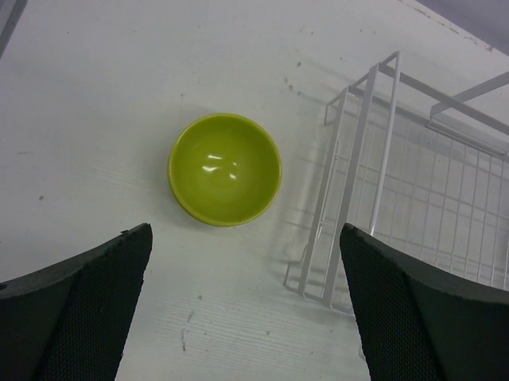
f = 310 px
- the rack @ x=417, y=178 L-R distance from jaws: 24.9 cm to the right
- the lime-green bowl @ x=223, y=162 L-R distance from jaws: 3.0 cm to the left
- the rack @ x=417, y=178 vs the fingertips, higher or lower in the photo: higher
